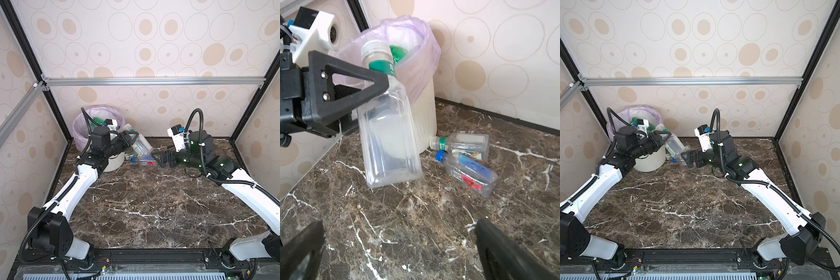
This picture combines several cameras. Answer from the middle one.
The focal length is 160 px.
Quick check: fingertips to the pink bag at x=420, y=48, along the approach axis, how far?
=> 11.1 in
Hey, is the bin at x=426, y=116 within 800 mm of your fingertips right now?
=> yes
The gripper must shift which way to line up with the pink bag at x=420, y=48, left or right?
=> right
